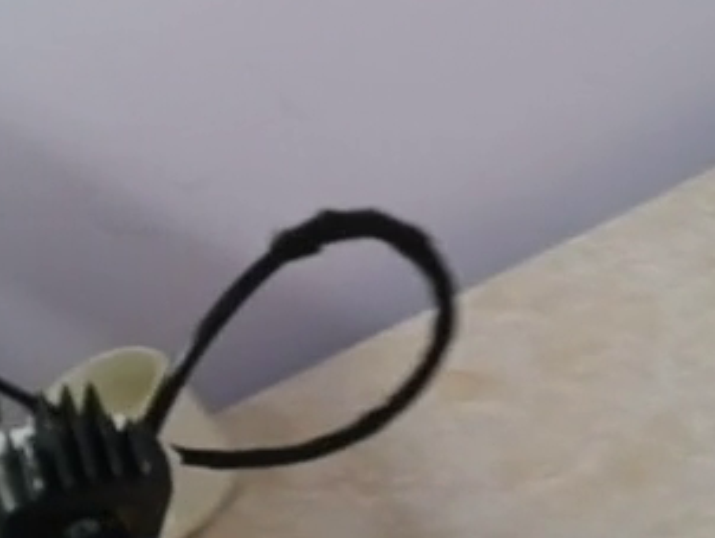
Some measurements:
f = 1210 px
Query: In this picture, how far from the camera is the surface at column 512, row 446 (centimetres)? No need to be exact. Spell it out.
Result: sixty-four centimetres
Query: Judging from the image, how far is the surface at column 140, row 98 from the surface at column 420, row 316 (centimetres)? No need to be exact. Spell it out.
Result: twenty-three centimetres
Query: Check: the surface at column 140, row 98 nearer than 60 centimetres to camera? (Y/N)
Result: N
